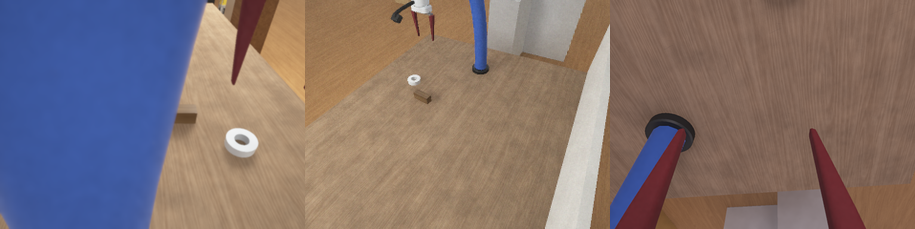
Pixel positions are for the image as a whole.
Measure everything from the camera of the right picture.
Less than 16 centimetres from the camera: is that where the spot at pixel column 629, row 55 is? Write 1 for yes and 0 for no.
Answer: 0
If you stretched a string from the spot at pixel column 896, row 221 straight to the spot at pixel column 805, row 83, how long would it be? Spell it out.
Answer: one hundred ninety-nine centimetres
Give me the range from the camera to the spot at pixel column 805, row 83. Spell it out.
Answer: thirty-nine centimetres
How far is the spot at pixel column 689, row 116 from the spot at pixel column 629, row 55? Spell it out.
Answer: fourteen centimetres
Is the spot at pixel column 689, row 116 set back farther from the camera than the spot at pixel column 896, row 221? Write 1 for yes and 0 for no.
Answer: 0
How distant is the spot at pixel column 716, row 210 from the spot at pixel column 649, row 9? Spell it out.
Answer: one hundred eighty centimetres
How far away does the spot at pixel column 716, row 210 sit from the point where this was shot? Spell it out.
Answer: one hundred eighty-seven centimetres
